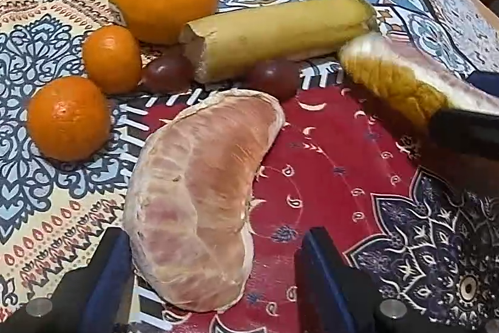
**Find the half banana and give the pixel. Write 'absent' for anything that's not in the picture.**
x=277, y=34

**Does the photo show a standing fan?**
No

**Where in the image do you see a peeled pink pomelo segment, and how far from the camera (in cm)? Write 'absent' for anything that's not in the picture.**
x=200, y=198, 12.6 centimetres

